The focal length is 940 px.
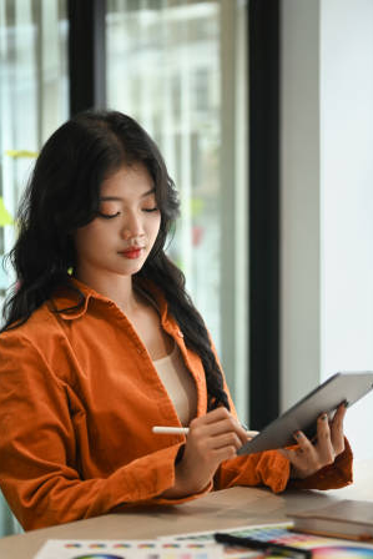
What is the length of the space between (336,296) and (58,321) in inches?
69.0

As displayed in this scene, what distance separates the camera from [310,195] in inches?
119

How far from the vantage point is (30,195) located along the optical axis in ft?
5.11

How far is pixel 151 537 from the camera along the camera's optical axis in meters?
1.11

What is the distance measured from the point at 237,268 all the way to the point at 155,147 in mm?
1582

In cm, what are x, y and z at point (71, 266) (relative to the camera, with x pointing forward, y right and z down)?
(157, -19, -2)

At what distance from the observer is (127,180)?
147 centimetres

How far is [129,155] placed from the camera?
58.7 inches

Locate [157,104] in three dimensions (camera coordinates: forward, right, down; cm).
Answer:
(279, -9, -52)

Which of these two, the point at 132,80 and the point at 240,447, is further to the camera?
the point at 132,80

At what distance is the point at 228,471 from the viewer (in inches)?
60.9

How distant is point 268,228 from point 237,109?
0.41 m

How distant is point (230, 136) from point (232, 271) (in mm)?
441

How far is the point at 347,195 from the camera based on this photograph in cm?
310

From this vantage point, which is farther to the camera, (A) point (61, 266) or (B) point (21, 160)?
(B) point (21, 160)

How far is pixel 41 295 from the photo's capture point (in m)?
1.51

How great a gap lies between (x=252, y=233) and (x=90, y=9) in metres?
0.96

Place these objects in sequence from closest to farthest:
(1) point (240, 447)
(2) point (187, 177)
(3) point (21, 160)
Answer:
(1) point (240, 447)
(3) point (21, 160)
(2) point (187, 177)

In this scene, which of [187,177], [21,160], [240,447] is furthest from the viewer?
[187,177]

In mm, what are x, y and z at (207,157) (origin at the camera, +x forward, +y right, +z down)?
(2989, 67, -386)

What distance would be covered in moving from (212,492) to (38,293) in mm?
423

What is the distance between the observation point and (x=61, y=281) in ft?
5.00

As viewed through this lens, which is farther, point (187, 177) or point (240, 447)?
point (187, 177)
